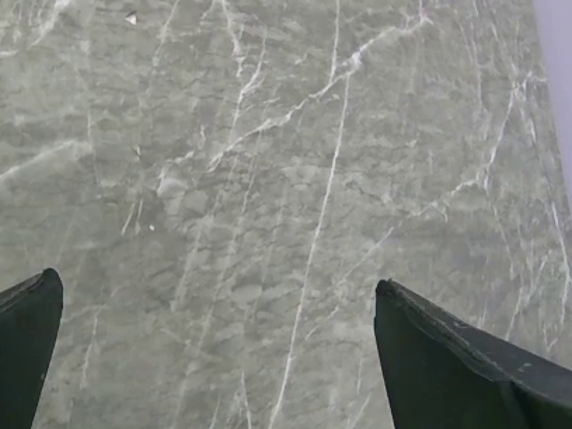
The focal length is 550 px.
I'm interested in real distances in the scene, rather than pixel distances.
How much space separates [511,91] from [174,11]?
46.8 cm

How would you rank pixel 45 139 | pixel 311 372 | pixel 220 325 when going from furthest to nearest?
pixel 311 372 → pixel 220 325 → pixel 45 139

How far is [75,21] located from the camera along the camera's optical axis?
0.374 metres

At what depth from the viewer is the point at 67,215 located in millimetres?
345

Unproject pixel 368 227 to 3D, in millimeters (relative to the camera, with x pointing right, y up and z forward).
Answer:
(74, -12, 511)

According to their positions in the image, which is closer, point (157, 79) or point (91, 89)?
point (91, 89)

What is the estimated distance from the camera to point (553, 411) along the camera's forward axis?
0.231 feet

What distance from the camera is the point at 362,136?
53.0 cm

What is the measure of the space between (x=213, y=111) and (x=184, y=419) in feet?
0.758

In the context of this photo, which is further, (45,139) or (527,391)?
(45,139)

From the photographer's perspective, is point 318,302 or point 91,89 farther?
point 318,302

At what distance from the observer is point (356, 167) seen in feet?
1.698

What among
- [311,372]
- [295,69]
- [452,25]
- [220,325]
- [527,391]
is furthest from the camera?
[452,25]

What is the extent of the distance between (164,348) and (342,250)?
187mm

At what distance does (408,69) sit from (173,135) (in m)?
0.301

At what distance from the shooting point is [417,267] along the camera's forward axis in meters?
0.540

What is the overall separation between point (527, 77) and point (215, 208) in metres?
0.527

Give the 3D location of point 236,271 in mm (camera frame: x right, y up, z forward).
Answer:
(-38, -43, 415)

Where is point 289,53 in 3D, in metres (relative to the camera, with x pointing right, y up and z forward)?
(0.002, 0.143, 0.494)

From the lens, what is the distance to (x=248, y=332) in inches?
16.15

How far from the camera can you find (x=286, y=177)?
1.521ft

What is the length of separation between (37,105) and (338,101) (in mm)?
275

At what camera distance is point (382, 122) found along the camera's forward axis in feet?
1.809
